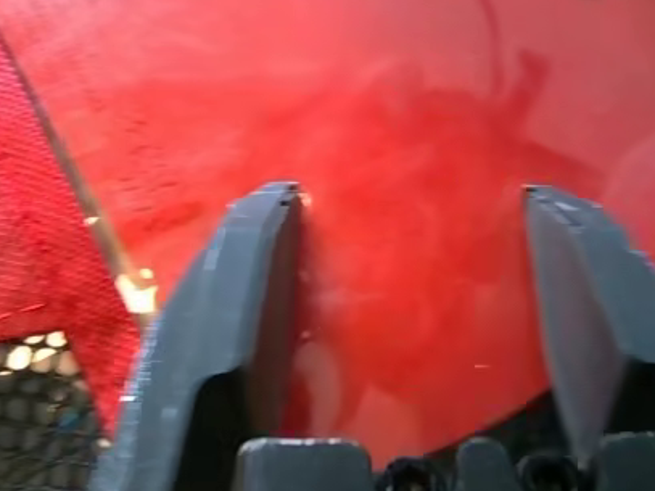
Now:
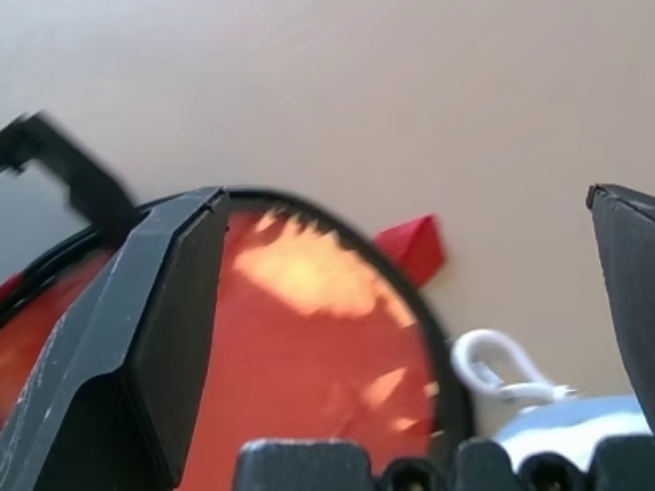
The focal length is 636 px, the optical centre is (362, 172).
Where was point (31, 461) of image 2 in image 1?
on the gripper
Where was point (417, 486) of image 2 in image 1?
on the gripper
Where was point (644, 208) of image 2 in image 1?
on the gripper
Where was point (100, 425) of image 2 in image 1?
on the gripper
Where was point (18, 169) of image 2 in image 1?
out of view
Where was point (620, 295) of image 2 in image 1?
on the gripper
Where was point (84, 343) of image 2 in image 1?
on the gripper
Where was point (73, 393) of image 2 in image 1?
on the gripper
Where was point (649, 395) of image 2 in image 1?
on the gripper
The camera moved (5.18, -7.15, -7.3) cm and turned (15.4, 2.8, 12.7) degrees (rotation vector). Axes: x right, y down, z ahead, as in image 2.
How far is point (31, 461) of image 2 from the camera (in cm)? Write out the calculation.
Match in image 1: it moves with the camera, so can't triangulate
Estimated depth: about 6.0 cm
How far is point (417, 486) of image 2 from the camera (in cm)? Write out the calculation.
Match in image 1: it moves with the camera, so can't triangulate
Estimated depth: about 6.2 cm
